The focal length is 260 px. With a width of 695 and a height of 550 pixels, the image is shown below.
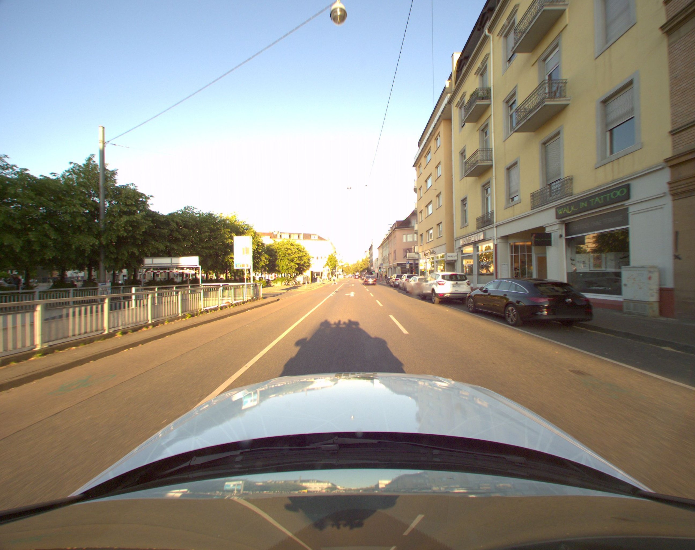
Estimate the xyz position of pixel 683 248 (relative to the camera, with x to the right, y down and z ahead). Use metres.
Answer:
(9.11, -0.69, 7.16)

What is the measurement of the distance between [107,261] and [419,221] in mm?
32219

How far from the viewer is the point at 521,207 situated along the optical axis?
14.2 meters

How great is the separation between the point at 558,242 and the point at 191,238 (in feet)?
81.1

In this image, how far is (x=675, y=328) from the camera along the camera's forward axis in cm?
625

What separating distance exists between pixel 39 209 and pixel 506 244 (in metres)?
26.0

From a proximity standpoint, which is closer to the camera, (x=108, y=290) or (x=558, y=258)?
(x=558, y=258)

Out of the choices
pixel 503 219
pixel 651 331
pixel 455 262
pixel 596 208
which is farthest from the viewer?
pixel 455 262

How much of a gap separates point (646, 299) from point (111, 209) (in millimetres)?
25806

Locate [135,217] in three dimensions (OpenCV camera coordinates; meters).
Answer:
(-13.82, -3.48, 16.53)

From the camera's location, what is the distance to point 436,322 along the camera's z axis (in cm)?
808

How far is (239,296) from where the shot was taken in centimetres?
1406

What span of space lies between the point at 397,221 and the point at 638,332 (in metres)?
54.4

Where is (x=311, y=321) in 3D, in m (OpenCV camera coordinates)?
(-1.36, 1.58, 8.66)

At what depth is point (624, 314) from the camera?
8.26m

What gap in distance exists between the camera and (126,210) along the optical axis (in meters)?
16.7

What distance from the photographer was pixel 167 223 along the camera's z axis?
20.9 meters

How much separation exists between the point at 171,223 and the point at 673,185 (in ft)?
86.4

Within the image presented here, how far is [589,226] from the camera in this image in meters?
10.4

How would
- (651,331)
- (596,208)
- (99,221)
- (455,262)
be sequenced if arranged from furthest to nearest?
(455,262) > (99,221) > (596,208) > (651,331)

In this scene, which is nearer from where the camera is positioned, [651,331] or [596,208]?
[651,331]

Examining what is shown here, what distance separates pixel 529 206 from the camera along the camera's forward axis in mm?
13535

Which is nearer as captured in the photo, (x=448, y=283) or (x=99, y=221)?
(x=448, y=283)
